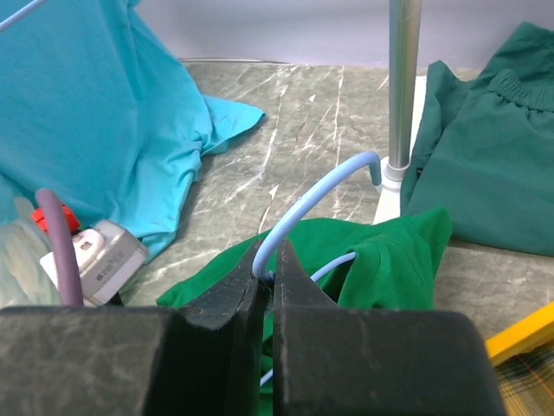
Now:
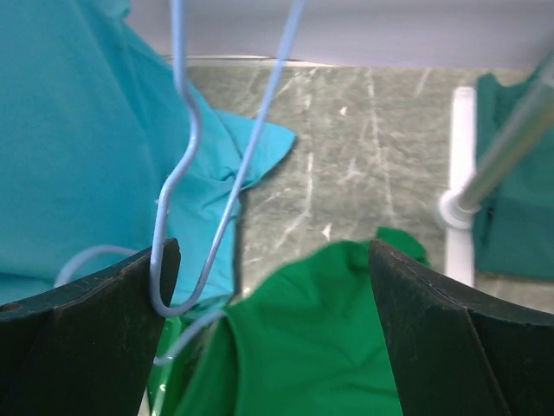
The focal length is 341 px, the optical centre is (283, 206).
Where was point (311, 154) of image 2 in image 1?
[275, 130]
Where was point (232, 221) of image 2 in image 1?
[189, 174]
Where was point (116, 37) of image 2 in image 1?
[121, 17]
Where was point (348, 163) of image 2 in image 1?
[306, 138]
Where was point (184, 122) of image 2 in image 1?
[174, 100]
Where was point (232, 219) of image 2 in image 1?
[190, 172]
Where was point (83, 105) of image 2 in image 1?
[81, 59]
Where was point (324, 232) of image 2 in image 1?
[270, 192]
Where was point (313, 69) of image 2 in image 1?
[294, 67]
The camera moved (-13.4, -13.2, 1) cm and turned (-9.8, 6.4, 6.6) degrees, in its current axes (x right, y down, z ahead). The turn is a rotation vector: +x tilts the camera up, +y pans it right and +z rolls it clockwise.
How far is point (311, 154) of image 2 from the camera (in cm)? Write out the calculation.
Match in image 1: (275, 130)
Lens distortion: small
Corrected for the turn = (275, 130) rotated by (9.8, -6.4, -6.6) degrees = (222, 68)
Parallax in x = 222 - 311 = -89 px
Pixels from centre = 222 - 283 = -61 px
Depth = (focal length * move right - pixels from centre * move ahead) / parallax = (341 * (-13.4) - (-61) * 1) / (-89) = (-4569.4 - (-61)) / (-89) = -4508.4 / (-89) = 50.7 cm
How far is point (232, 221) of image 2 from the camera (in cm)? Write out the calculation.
Match in image 1: (189, 174)
Lens distortion: small
Corrected for the turn = (189, 174) rotated by (9.8, -6.4, -6.6) degrees = (136, 125)
Parallax in x = 136 - 232 = -96 px
Pixels from centre = 136 - 283 = -147 px
Depth = (focal length * move right - pixels from centre * move ahead) / parallax = (341 * (-13.4) - (-147) * 1) / (-96) = (-4569.4 - (-147)) / (-96) = -4422.4 / (-96) = 46.1 cm
